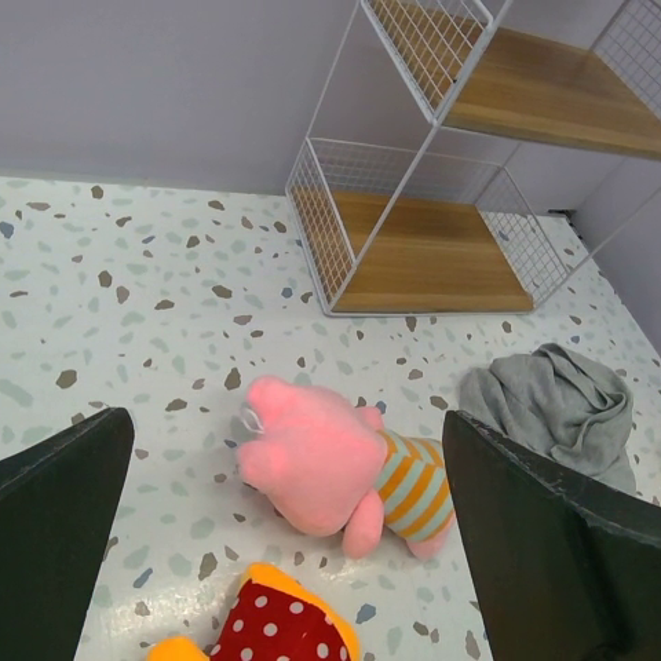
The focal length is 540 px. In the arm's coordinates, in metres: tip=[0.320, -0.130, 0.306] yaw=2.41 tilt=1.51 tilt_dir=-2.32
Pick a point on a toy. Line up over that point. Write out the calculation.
Toy: at (332, 471)
Going straight down, the gripper lands at: (165, 622)
Gap right in the picture ~ 0.094 m
Gap up in the picture ~ 0.090 m
Picture right, in the arm's axes = (cos(yaw), sin(yaw)) = (cos(2.41), sin(2.41)) = (-0.744, 0.668)
Picture up, in the arm's axes = (-sin(yaw), cos(yaw)) = (-0.668, -0.744)
Move = gap right * picture right + gap up * picture up = 0.094 * (-0.744, 0.668) + 0.090 * (-0.668, -0.744) = (-0.130, -0.004) m
Goal = tip + move = (0.320, -0.130) + (-0.130, -0.004) = (0.190, -0.134) m
Distance to move = sqrt((-0.130)**2 + (-0.004)**2) = 0.130 m
Already lined up (within 0.02 m)? 0.130 >= 0.02, so no
